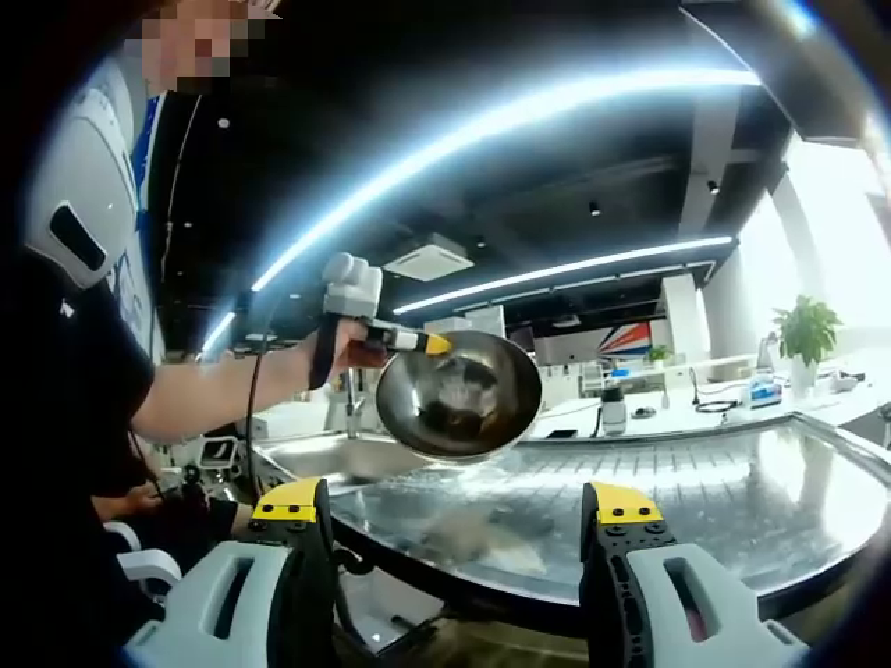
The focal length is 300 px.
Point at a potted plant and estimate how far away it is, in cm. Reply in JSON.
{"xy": [657, 354], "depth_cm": 381.5}
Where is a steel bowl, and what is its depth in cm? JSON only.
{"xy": [460, 404], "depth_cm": 38.5}
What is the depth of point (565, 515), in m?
0.251
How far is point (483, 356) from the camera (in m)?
0.418
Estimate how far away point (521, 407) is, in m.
0.361
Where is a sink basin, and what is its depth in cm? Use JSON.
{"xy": [351, 462], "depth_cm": 76.8}
